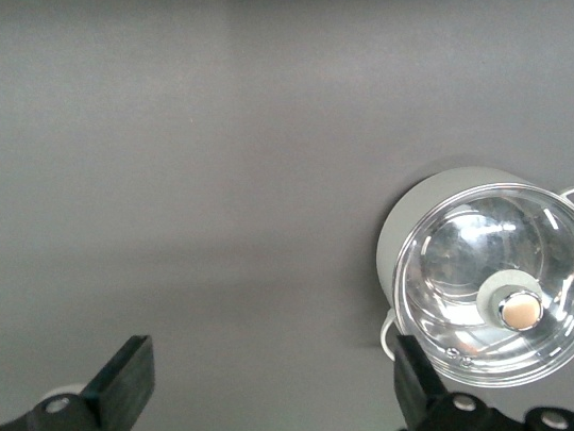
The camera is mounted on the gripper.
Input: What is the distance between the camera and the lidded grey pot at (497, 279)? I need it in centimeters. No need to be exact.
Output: Roughly 43 cm
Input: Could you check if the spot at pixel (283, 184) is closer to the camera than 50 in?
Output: Yep
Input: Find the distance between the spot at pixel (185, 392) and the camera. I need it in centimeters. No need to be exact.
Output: Roughly 68 cm
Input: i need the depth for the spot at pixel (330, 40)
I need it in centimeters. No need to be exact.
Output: Roughly 54 cm
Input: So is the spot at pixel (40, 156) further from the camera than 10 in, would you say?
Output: Yep
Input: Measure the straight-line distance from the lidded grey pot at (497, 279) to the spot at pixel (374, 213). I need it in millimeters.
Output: Roughly 200 mm
